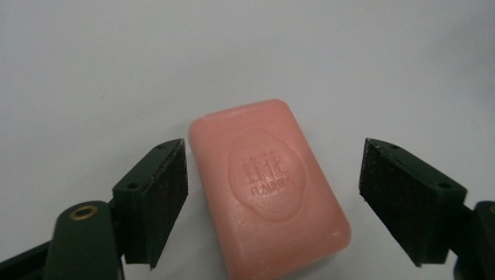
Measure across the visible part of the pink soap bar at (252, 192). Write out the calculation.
True span ≈ 5.0 cm
Edge pixels: (209, 205), (321, 172)
Span in pixels = √((321 - 209)² + (205 - 172)²) = 117 px
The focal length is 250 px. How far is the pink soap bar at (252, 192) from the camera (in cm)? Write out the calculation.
Depth = focal length × true span / span in pixels = 250 × 5.0 / 117 = 10.7 cm
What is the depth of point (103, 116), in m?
0.147
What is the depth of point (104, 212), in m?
0.064
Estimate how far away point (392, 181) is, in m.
0.081
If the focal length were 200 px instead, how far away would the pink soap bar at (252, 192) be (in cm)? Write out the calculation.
Depth = focal length × true span / span in pixels = 200 × 5.0 / 117 = 8.5 cm
